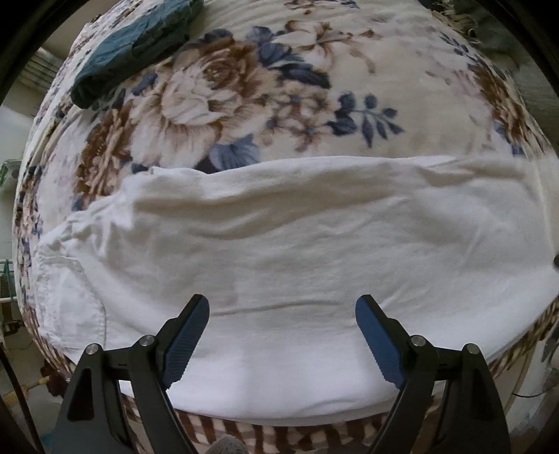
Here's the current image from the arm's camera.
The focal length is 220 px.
what depth is the spot at <442, 317> at
(in m) No need to be exact. 0.15 m
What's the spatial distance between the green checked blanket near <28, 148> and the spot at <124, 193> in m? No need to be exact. not in view
Does this frame include the floral blanket? yes
